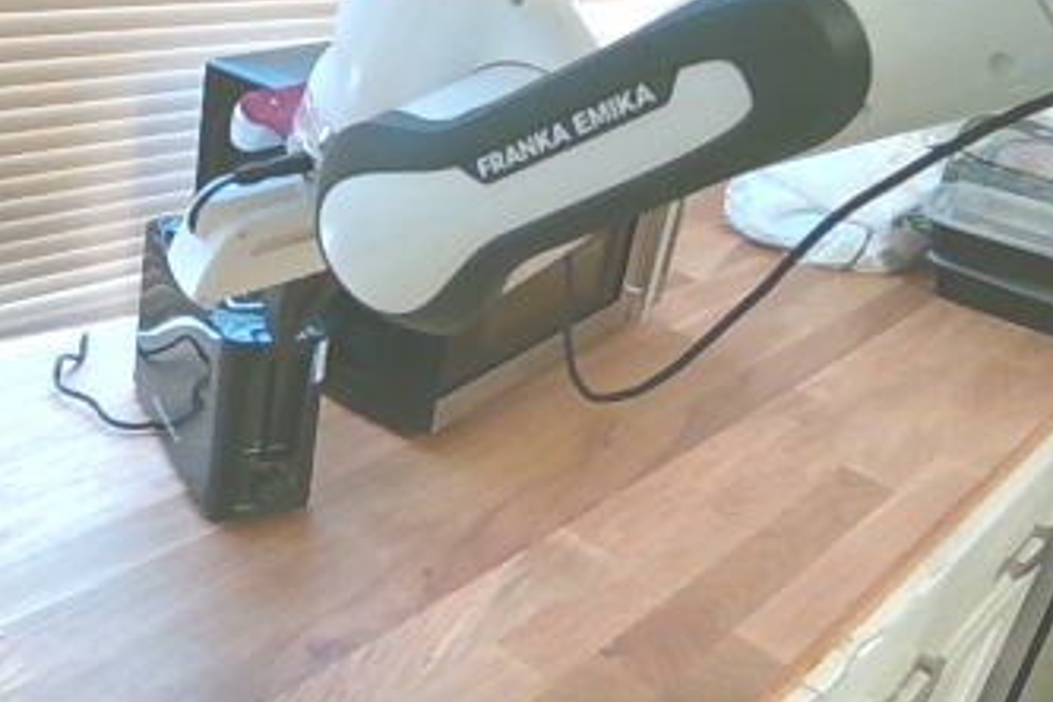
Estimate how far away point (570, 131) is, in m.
0.460
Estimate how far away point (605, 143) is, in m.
0.455
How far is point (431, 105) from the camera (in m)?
0.551
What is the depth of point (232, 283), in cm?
70.3
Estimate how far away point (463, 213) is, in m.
0.501
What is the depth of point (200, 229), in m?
0.669
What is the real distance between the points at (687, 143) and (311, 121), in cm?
26.6
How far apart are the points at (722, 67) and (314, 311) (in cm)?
42.6
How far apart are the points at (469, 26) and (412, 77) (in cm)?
3.9
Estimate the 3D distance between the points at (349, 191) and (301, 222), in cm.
16.4
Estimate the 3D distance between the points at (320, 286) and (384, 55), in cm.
22.2
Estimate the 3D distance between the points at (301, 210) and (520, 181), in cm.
22.2
